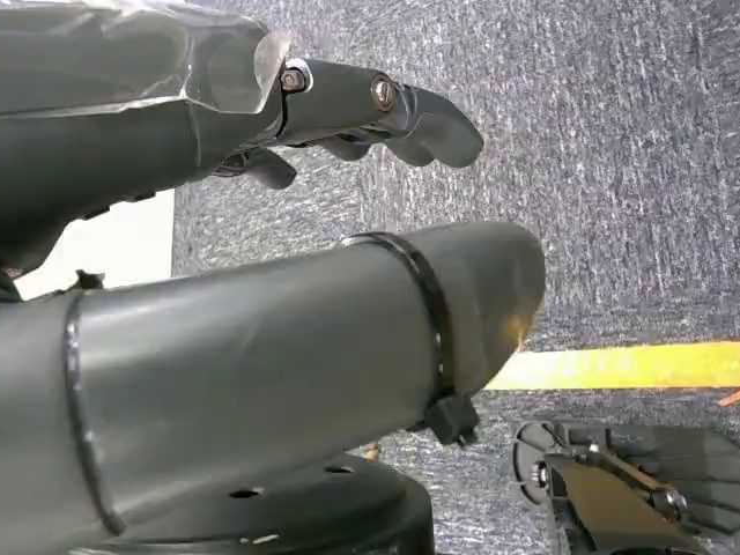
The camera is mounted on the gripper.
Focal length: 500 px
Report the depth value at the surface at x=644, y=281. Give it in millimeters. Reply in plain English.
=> Along the camera's viewing axis, the surface at x=644, y=281 is 570 millimeters out.
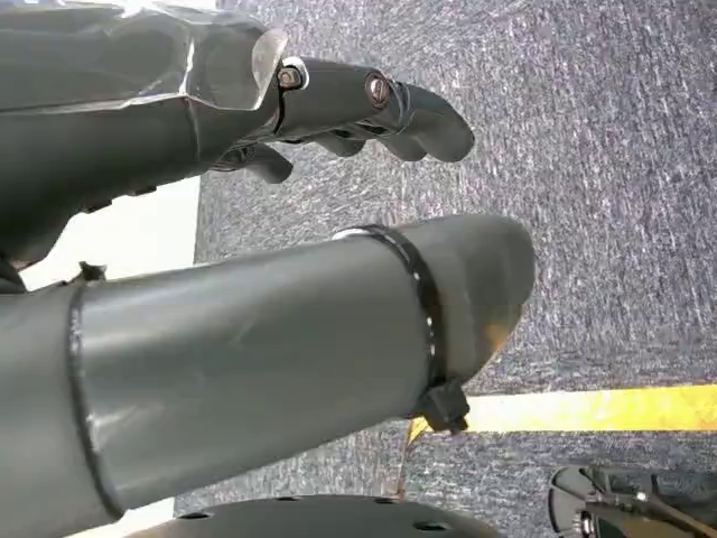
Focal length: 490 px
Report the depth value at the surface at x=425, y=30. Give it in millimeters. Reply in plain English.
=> Along the camera's viewing axis, the surface at x=425, y=30 is 875 millimeters out.
